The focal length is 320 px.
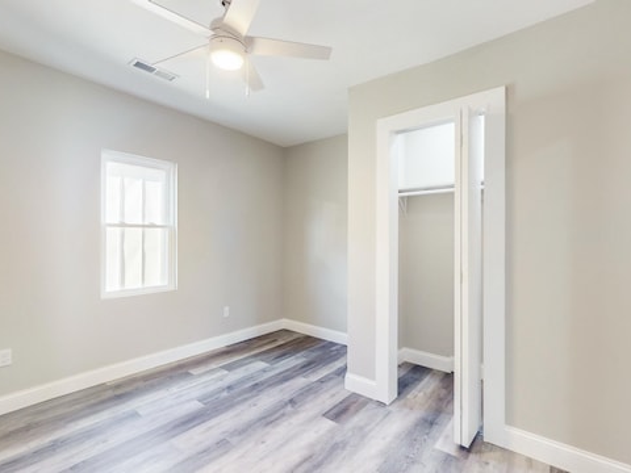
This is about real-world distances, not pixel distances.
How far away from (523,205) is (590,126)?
537 mm

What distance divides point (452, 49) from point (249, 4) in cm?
159

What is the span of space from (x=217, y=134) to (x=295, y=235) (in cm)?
174

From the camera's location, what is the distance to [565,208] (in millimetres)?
1980

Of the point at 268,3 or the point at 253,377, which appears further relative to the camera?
the point at 253,377

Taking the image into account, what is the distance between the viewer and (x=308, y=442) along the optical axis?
2.15 metres

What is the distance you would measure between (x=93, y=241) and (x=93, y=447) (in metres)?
1.66

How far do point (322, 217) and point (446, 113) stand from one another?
2284 millimetres

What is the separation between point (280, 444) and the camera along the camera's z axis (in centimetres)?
211

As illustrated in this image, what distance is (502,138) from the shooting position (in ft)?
7.06

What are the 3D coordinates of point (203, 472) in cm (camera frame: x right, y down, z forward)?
(-65, 136, 184)

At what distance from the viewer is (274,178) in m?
4.68

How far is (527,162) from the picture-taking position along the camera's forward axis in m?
2.09

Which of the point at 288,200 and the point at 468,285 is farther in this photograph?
the point at 288,200

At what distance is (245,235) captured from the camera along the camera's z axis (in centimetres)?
428

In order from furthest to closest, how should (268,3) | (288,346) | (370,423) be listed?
(288,346) → (370,423) → (268,3)

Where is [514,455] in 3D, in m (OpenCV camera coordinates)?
(1.23, 1.36, 2.07)

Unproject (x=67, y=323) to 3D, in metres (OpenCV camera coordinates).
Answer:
(-2.12, 0.74, 2.68)

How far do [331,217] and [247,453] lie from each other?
2908 mm

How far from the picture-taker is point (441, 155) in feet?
10.7

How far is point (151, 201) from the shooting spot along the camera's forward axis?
3415mm

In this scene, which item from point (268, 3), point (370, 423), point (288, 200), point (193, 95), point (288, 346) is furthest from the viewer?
point (288, 200)

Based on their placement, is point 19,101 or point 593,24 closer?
point 593,24
